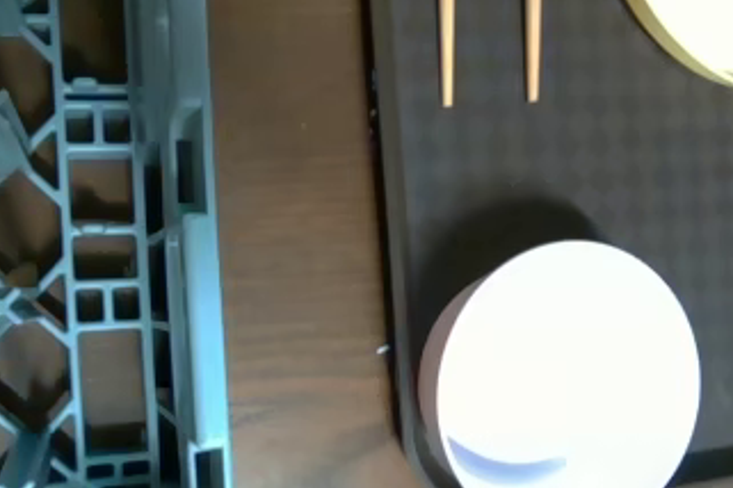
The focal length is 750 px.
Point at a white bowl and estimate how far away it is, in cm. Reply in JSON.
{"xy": [560, 359], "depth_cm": 33.6}
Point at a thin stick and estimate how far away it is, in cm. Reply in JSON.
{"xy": [448, 23], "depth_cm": 32.0}
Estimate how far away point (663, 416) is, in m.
0.316
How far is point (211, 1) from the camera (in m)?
0.300
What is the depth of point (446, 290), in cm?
32.8
